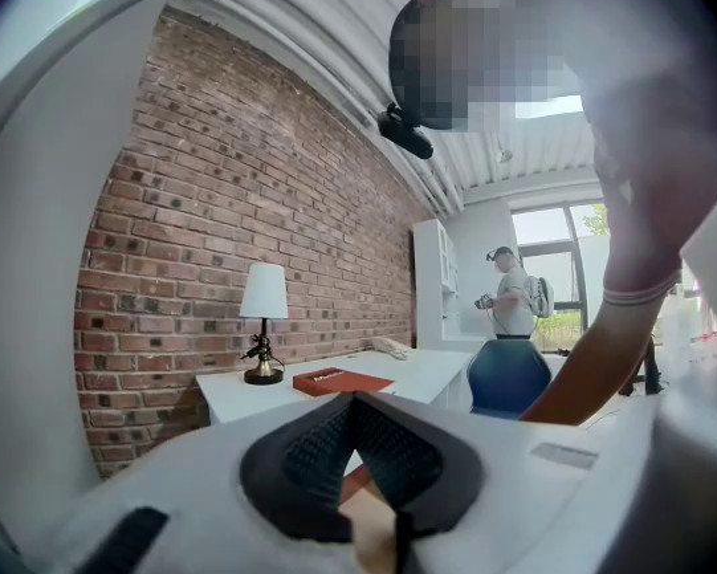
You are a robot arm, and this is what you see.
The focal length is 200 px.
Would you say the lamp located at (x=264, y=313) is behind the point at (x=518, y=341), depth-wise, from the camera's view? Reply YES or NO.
NO
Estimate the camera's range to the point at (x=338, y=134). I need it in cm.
130.2 centimetres
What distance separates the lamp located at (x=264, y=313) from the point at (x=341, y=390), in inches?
12.5 inches
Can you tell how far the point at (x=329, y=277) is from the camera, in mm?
1099 millimetres
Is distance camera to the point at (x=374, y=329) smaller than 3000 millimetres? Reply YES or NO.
YES
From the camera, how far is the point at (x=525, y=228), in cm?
255.8 centimetres
